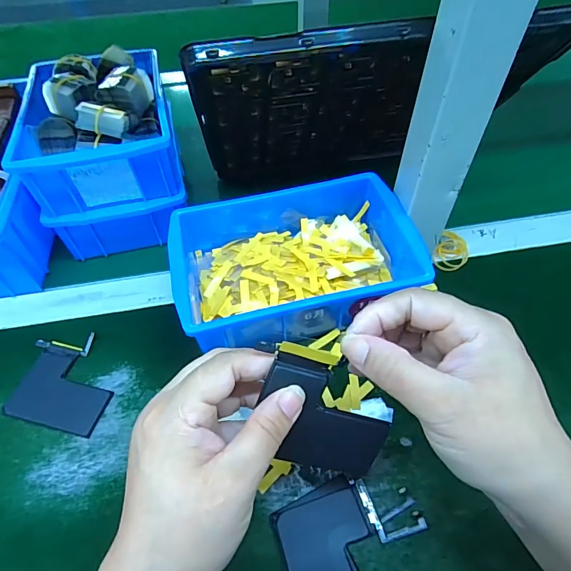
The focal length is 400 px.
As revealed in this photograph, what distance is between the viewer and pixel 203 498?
0.530 ft

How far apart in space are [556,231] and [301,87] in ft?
1.017

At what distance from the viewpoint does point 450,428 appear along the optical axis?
166mm

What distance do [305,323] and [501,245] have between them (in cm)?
23.8

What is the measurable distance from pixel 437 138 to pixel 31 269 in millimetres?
371

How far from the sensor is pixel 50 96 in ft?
1.225

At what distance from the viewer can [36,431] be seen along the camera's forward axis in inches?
11.86

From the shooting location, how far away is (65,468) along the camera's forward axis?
0.286 metres

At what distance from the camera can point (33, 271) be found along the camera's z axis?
0.379m

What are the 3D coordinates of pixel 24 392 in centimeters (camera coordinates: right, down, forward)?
(-21.1, 8.7, 32.0)

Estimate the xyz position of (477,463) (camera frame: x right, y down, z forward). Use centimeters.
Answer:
(8.0, 7.4, 16.5)

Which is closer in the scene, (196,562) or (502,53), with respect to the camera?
(196,562)

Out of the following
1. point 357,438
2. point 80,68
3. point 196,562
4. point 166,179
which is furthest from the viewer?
point 80,68

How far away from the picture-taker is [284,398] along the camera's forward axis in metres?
0.195

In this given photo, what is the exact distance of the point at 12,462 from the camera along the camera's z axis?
288mm

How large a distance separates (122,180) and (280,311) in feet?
0.621

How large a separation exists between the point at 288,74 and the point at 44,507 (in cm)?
35.1

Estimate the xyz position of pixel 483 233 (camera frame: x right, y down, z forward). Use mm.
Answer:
(211, -55, 421)

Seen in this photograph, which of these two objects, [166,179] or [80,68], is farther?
[80,68]

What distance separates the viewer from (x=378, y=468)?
285 mm

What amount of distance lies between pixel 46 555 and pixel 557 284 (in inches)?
18.53

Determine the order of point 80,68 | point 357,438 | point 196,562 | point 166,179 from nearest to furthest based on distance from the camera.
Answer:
1. point 196,562
2. point 357,438
3. point 166,179
4. point 80,68
